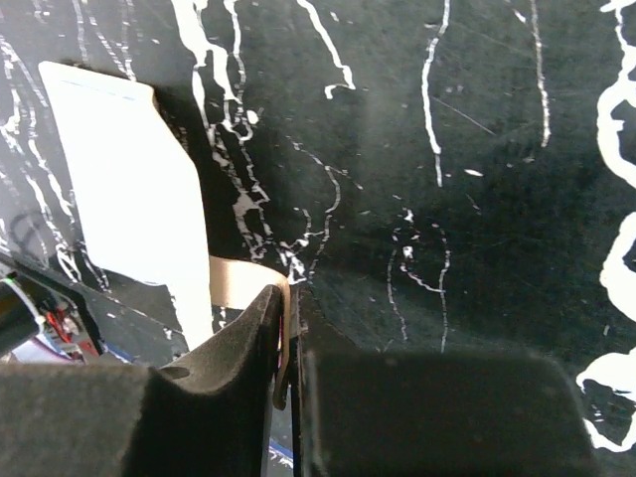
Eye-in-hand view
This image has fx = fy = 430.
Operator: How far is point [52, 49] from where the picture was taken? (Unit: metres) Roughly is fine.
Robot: 0.21
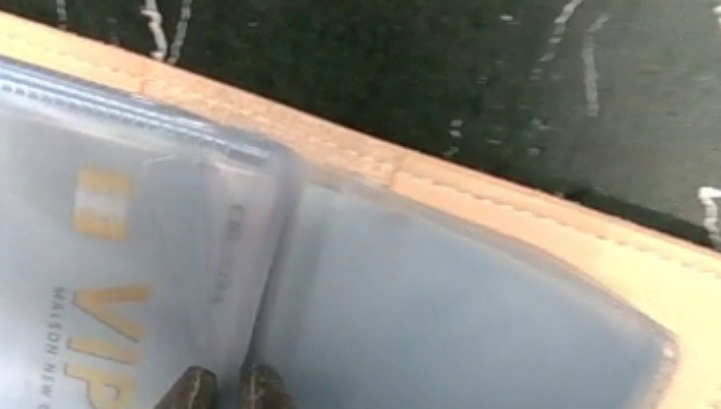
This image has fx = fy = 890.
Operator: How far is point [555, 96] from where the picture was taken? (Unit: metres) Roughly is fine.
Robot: 0.13
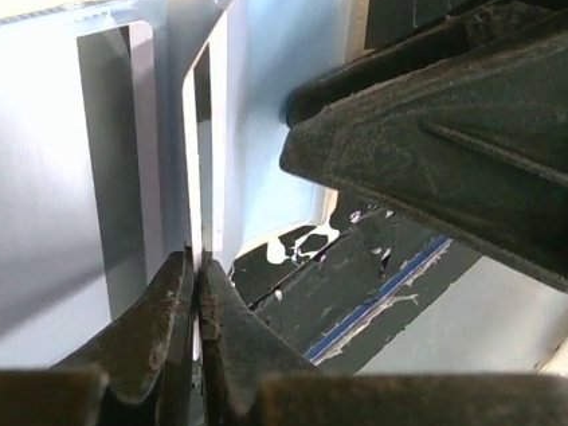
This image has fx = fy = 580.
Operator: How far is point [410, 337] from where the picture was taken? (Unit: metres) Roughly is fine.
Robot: 0.39
